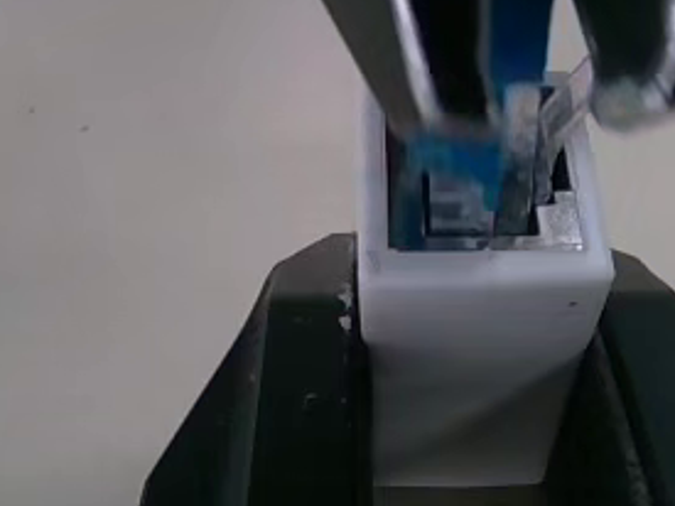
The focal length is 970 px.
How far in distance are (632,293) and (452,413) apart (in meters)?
0.02

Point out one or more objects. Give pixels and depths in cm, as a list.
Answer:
- white coupler (474,352): 7.5 cm

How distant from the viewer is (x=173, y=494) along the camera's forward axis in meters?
0.07

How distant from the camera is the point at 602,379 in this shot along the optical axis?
0.07 m

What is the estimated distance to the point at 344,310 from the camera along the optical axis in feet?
0.24

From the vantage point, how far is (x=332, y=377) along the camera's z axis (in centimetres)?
6.8

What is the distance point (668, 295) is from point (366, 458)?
29 mm

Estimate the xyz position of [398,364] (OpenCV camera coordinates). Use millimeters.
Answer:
(5, 9, 76)

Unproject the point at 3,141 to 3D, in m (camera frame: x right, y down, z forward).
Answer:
(-0.042, -0.014, 0.122)

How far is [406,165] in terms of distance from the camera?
73 mm

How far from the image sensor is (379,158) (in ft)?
0.25

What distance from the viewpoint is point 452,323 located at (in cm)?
7.2

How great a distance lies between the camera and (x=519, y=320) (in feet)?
0.23
